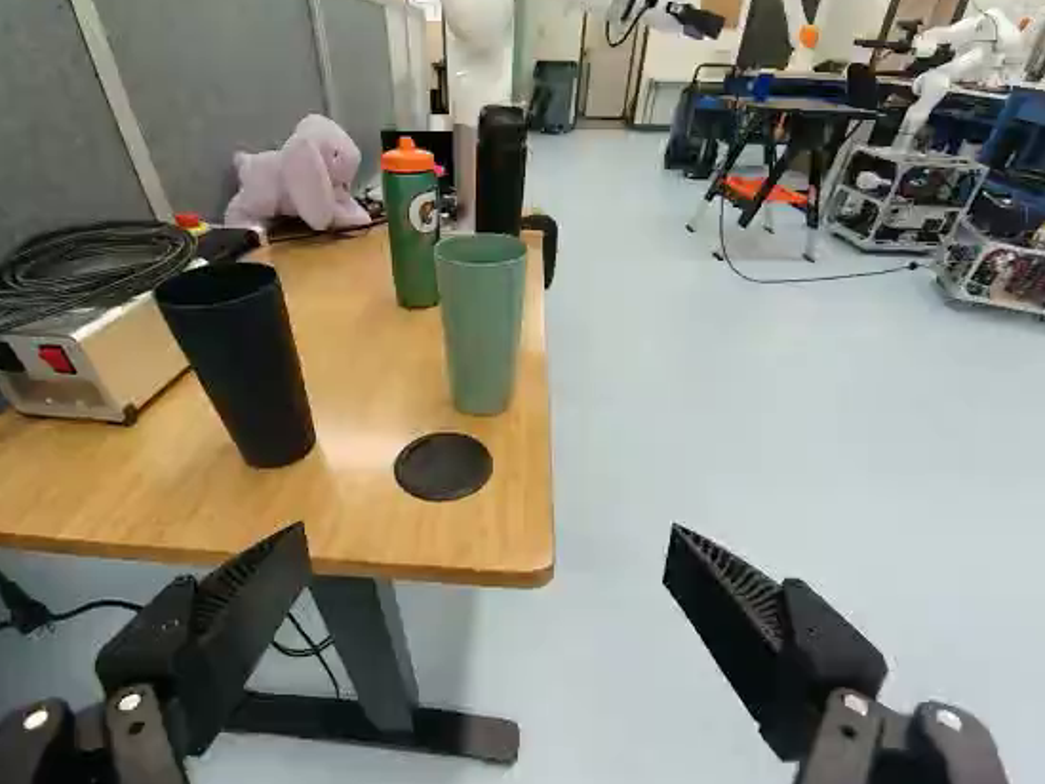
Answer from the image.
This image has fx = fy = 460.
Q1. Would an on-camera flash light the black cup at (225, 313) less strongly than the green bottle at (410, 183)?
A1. no

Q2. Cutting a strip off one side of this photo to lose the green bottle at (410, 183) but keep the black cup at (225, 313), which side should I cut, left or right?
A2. right

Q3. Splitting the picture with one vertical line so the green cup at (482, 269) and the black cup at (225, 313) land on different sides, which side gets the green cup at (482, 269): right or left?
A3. right

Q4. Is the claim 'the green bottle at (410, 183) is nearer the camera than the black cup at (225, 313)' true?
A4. no

